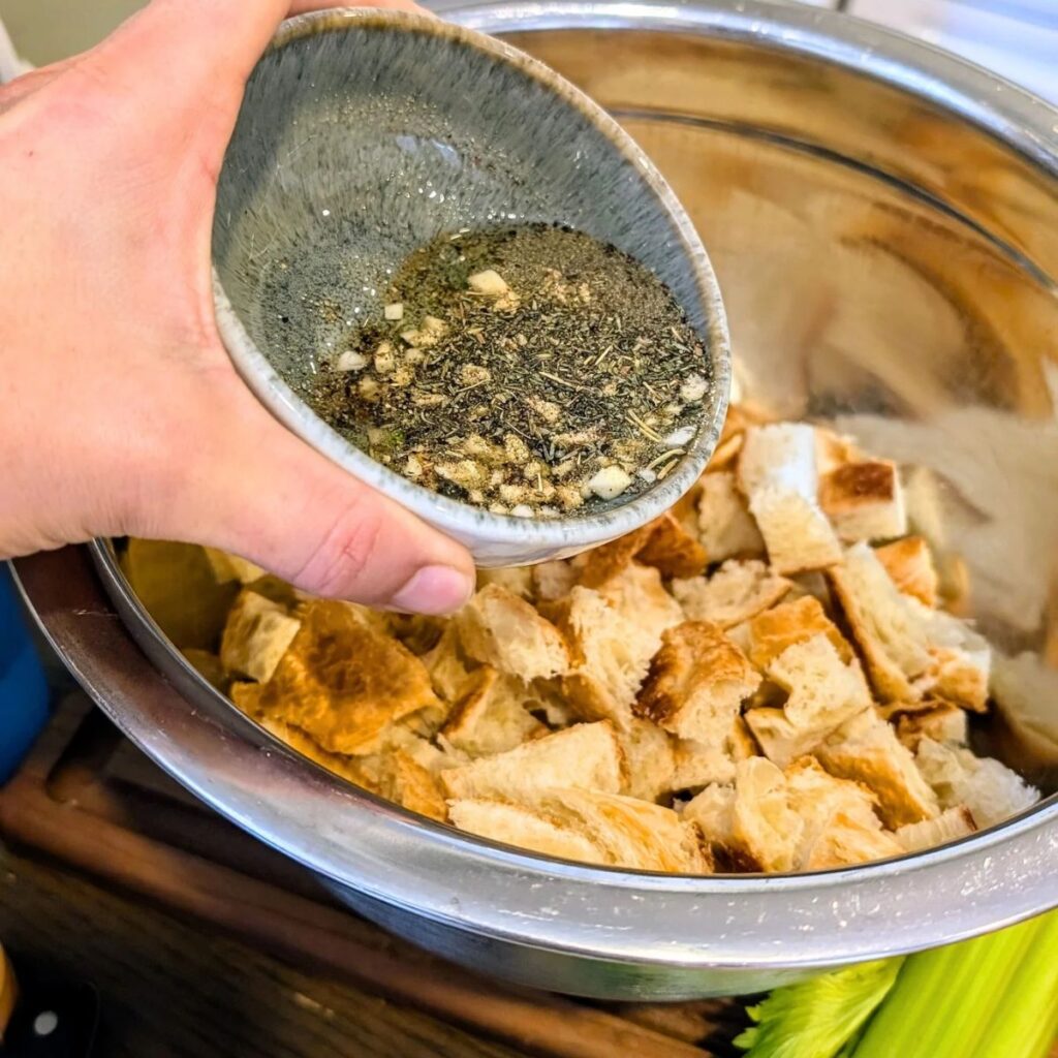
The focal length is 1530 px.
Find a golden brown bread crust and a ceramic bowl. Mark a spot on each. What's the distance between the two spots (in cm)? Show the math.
Golden brown bread crust: pixel (344, 681), depth ≈ 33.5 cm
Ceramic bowl: pixel (415, 179), depth ≈ 31.3 cm
Difference in the image plane ≈ 10.7 cm
Depth difference = 33.5 - 31.3 = 2.2 cm
Distance = sqrt(difference in the image plane^2 + depth difference^2) = sqrt(10.7^2 + 2.2^2) = 10.9 cm
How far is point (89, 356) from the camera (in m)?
0.236
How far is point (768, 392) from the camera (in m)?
0.436
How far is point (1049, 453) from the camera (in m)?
0.368
